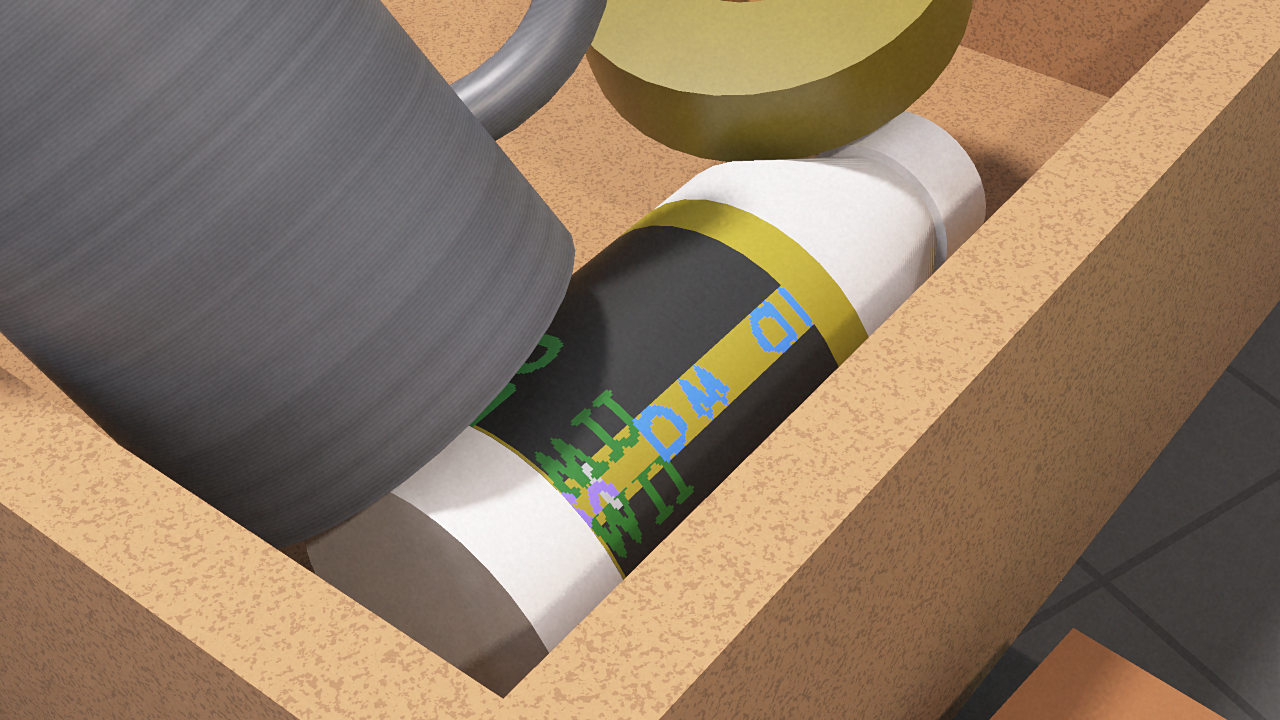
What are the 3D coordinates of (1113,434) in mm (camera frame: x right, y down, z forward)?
(73, 12, 262)

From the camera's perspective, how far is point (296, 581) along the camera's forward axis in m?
0.18

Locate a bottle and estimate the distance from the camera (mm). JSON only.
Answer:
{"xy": [652, 392], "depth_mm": 235}

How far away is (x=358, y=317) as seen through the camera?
0.672ft

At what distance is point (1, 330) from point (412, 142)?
5.7 centimetres

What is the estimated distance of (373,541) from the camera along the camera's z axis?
231 millimetres

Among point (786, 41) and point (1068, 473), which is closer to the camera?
point (1068, 473)

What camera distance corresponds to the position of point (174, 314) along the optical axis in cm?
19.9

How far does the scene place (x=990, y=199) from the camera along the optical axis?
343 mm

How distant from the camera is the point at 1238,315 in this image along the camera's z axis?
29.8 cm

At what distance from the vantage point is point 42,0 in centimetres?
18.3

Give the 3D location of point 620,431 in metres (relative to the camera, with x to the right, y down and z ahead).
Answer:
(-0.003, 0.010, 0.230)

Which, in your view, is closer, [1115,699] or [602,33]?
[1115,699]

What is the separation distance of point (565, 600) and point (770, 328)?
54 millimetres

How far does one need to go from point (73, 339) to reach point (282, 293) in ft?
0.09

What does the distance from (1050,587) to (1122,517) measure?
0.02 metres

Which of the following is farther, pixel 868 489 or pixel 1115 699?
pixel 1115 699

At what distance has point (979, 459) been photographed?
8.42 inches
